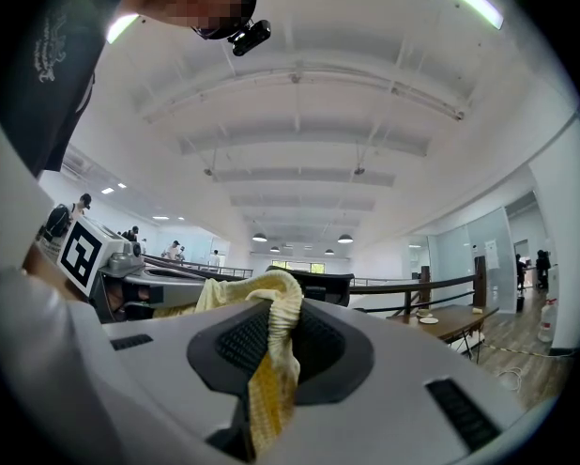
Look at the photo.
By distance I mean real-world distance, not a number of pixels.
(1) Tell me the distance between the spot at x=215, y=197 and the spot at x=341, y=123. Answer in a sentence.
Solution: The spot at x=215, y=197 and the spot at x=341, y=123 are 4.38 m apart.
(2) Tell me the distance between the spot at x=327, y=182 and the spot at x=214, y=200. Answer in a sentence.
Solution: The spot at x=327, y=182 and the spot at x=214, y=200 are 3.82 m apart.
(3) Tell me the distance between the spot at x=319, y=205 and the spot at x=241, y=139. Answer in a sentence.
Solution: The spot at x=319, y=205 and the spot at x=241, y=139 are 3.36 m apart.
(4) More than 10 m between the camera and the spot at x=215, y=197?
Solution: no
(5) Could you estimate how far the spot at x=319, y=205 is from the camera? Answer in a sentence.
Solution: Along the camera's viewing axis, the spot at x=319, y=205 is 5.05 m out.
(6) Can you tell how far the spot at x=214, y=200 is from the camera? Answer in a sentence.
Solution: From where the picture was taken, the spot at x=214, y=200 is about 4.54 m away.
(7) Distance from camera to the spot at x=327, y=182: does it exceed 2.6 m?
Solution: yes
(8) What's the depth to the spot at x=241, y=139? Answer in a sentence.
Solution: The distance between the lens and the spot at x=241, y=139 is 2.66 m.
